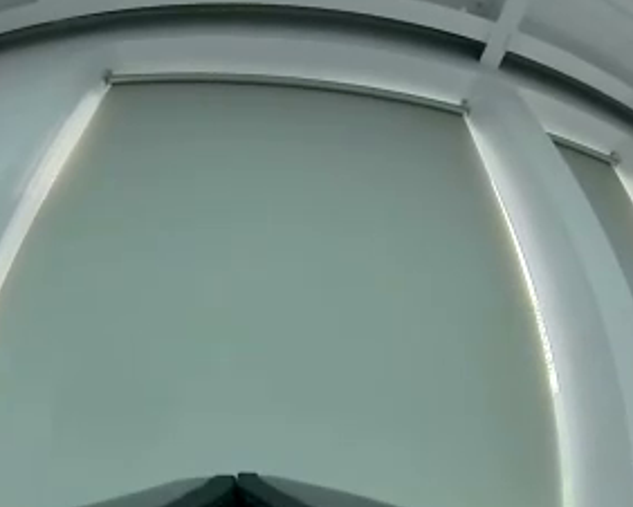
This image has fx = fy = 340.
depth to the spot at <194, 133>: 45 inches
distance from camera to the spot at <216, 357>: 27 inches
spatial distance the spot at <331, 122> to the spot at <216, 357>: 39 inches
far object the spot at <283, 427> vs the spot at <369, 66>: the spot at <369, 66>
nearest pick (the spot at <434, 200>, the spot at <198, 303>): the spot at <198, 303>
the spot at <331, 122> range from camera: 52 inches
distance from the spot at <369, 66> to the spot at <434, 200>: 26 inches
